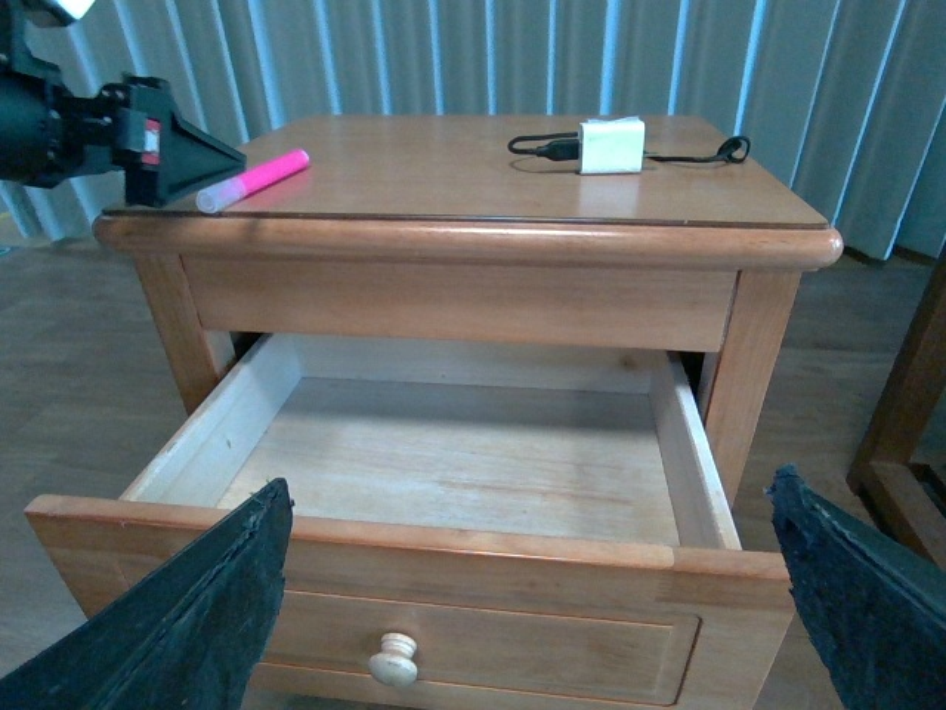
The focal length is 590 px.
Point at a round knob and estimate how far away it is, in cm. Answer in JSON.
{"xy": [392, 657], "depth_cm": 29.4}
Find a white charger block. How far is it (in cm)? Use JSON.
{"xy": [609, 145], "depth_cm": 45.1}
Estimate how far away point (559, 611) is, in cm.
28.0
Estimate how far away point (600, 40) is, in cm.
137.4
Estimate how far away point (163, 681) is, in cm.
6.5
